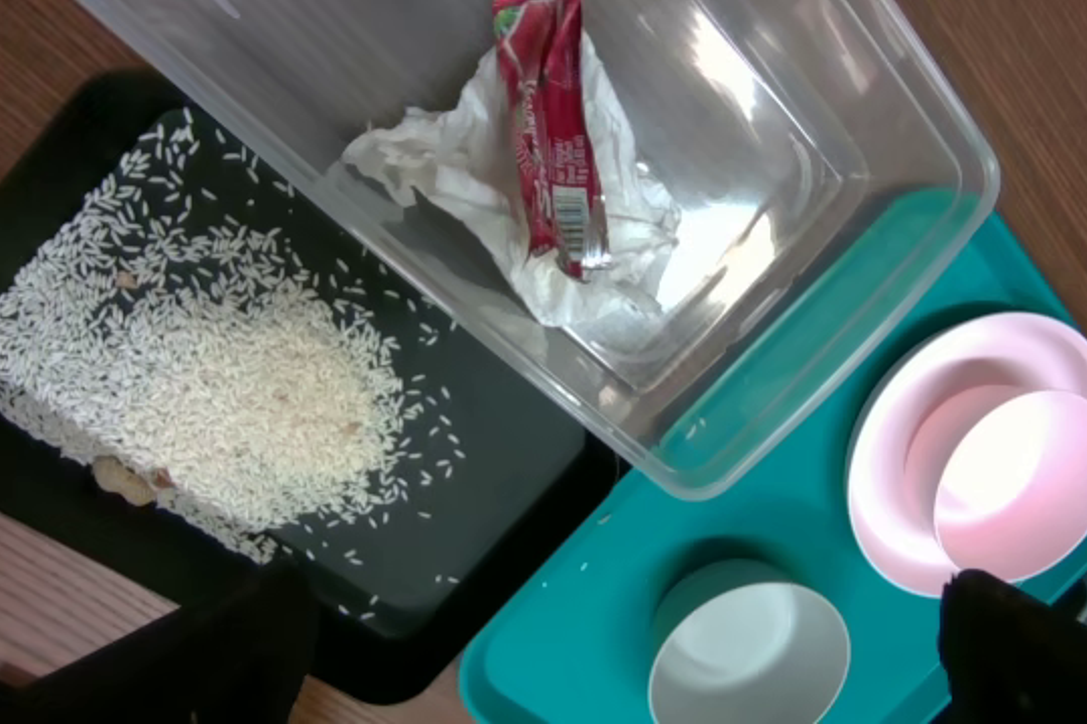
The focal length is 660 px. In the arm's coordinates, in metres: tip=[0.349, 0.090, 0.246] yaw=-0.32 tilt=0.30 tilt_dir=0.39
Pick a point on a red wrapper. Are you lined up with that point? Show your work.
Red wrapper: at (551, 188)
Where the gripper would land: (519, 315)
Gap right in the image ~ 0.014 m
Gap up in the image ~ 0.056 m
Image right, in the arm's axes = (cos(yaw), sin(yaw)) = (cos(-0.32), sin(-0.32)) = (0.949, -0.315)
Image up, in the arm's axes = (-sin(yaw), cos(yaw)) = (0.315, 0.949)
Move = gap right * image right + gap up * image up = 0.014 * (0.949, -0.315) + 0.056 * (0.315, 0.949) = (0.031, 0.049) m
Goal = tip + move = (0.349, 0.090) + (0.031, 0.049) = (0.380, 0.139) m
Distance to move = sqrt(0.031**2 + 0.049**2) = 0.058 m
Lined up (within 0.02 m)? 0.058 >= 0.02, so no
